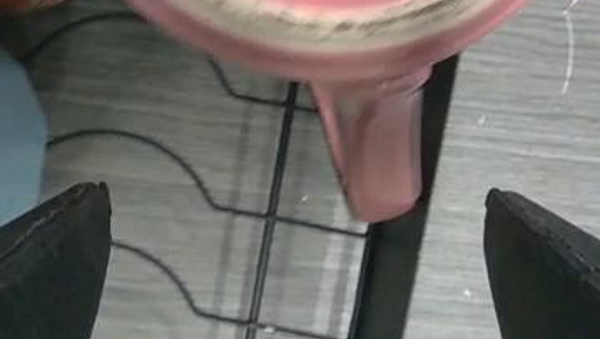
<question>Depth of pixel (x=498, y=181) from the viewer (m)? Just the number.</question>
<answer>0.257</answer>
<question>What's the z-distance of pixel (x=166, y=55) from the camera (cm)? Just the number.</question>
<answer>23.8</answer>
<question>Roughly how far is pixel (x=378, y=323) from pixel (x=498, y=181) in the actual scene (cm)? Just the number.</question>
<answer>6.6</answer>
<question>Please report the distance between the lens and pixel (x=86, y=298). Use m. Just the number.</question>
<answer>0.138</answer>
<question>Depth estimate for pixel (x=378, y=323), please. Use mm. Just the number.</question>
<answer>261</answer>
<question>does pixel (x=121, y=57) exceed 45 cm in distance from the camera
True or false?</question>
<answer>false</answer>
